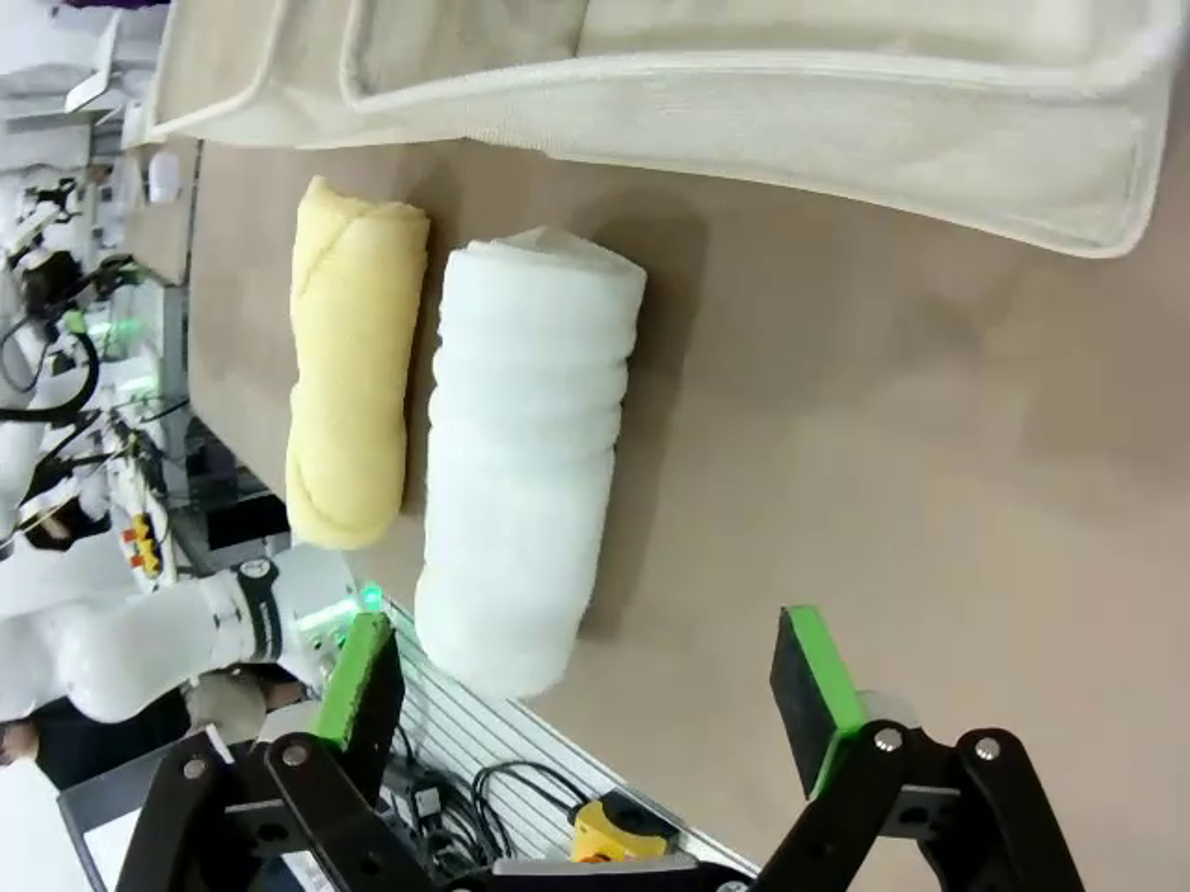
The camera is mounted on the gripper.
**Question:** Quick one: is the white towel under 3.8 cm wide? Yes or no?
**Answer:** no

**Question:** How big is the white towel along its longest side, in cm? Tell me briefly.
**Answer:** Best guess, 22.1 cm.

